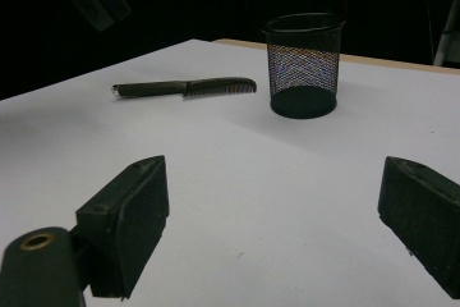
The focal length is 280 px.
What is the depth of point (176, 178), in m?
0.259
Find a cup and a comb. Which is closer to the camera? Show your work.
Cup: pixel (302, 35), depth ≈ 26.5 cm
Comb: pixel (233, 85), depth ≈ 41.2 cm
Comparison: 26.5 < 41.2
Answer: cup
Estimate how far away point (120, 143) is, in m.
0.320
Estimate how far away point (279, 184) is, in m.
0.238
